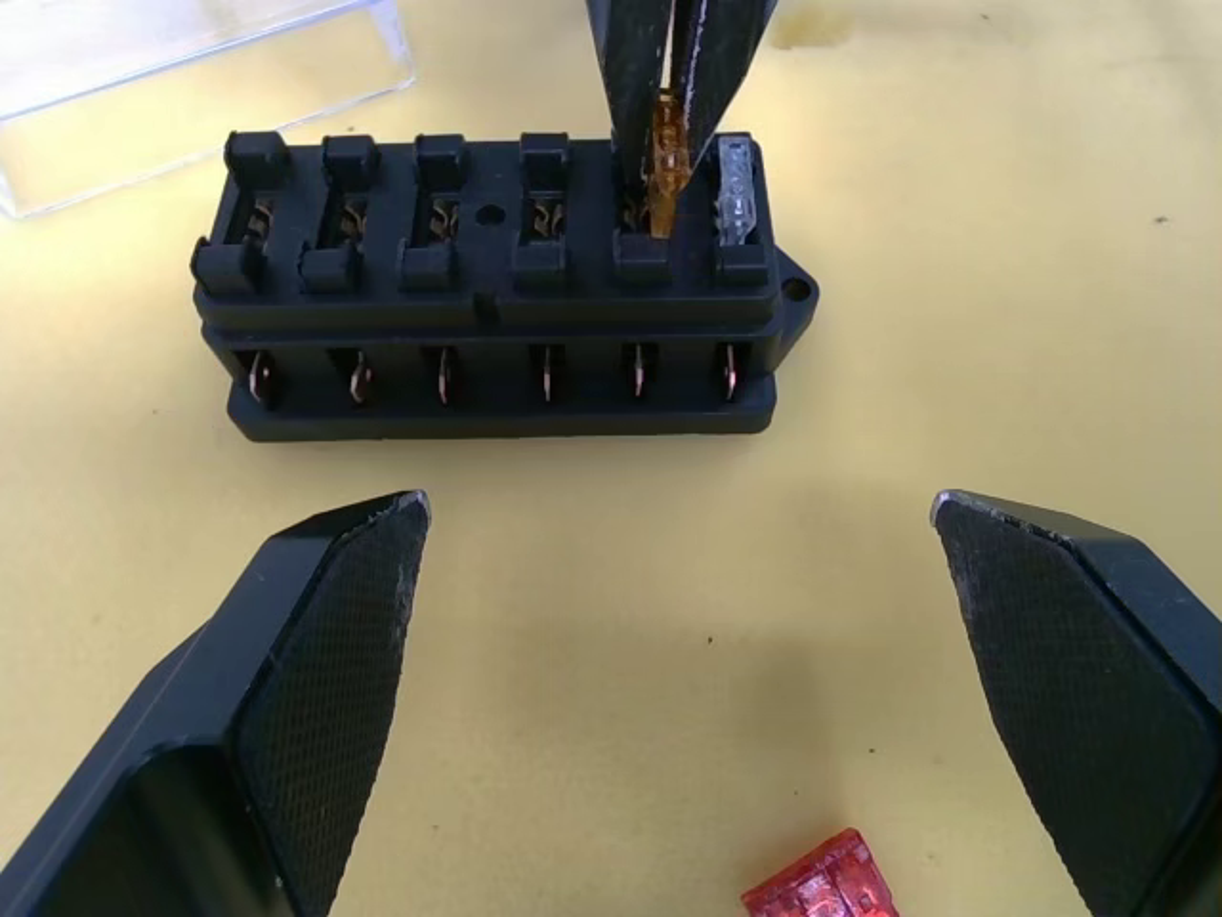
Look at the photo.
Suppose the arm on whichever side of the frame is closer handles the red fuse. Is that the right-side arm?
yes

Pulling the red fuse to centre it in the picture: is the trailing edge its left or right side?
right

